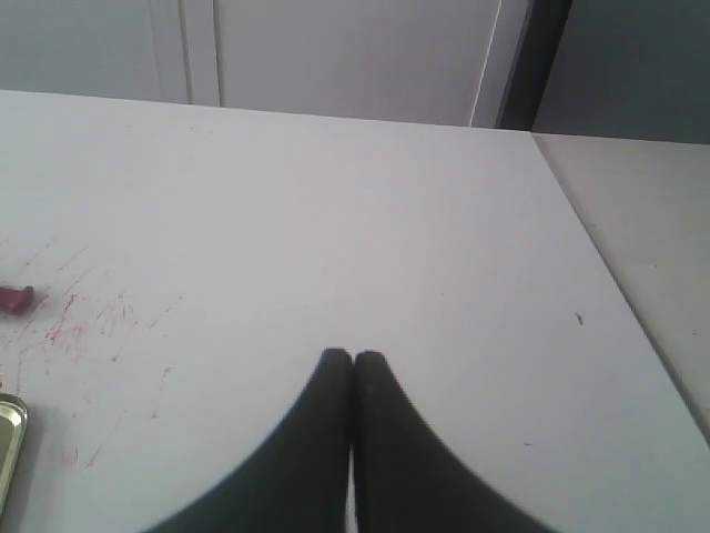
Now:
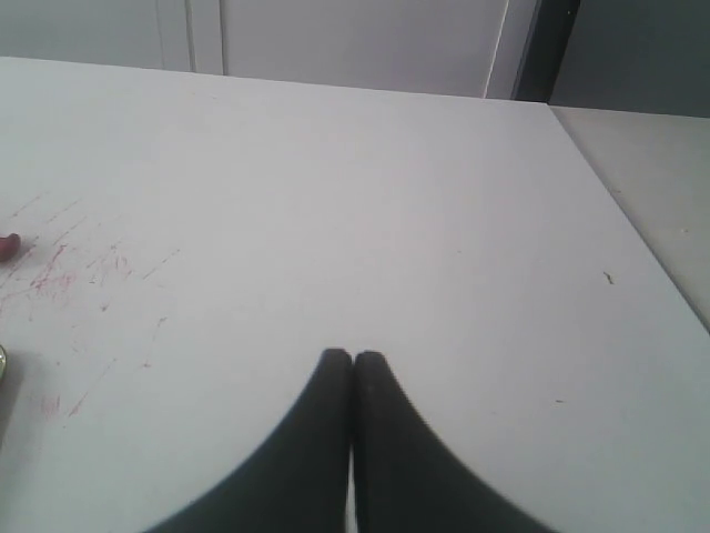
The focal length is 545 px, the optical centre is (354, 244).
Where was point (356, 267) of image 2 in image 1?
[346, 311]
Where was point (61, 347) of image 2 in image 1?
[76, 399]
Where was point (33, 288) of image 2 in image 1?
[48, 340]
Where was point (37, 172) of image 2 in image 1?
[45, 219]
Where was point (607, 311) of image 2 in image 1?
[576, 352]
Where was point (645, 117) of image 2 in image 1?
[622, 145]
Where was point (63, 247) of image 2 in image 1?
[74, 297]
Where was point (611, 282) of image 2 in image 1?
[582, 323]
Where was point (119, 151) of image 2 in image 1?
[121, 194]
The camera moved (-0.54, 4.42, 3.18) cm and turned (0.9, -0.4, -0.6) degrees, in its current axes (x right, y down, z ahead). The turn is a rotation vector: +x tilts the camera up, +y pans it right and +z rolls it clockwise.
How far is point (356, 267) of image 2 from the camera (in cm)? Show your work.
Same point in image 1: (346, 311)
Lens distortion: small
Without the rotation = (346, 311) rotated by (-0.9, 0.4, 0.6) degrees = (349, 320)
Shift in y = 320 - 267 = 53 px
Pixels from centre = 320 - 244 = 76 px
Depth = (focal length * move down - pixels from centre * move ahead) / shift = (545 * 4.42 - 76 * 3.18) / 53 = (2408.9 - 241.68) / 53 = 2167.22 / 53 = 40.9 cm
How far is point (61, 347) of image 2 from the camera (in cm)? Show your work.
Same point in image 1: (76, 399)
Lens distortion: small
Without the rotation = (76, 399) rotated by (-0.9, 0.4, 0.6) degrees = (78, 405)
Shift in y = 405 - 347 = 58 px
Pixels from centre = 405 - 244 = 161 px
Depth = (focal length * move down - pixels from centre * move ahead) / shift = (545 * 4.42 - 161 * 3.18) / 58 = (2408.9 - 511.98) / 58 = 1896.92 / 58 = 32.7 cm
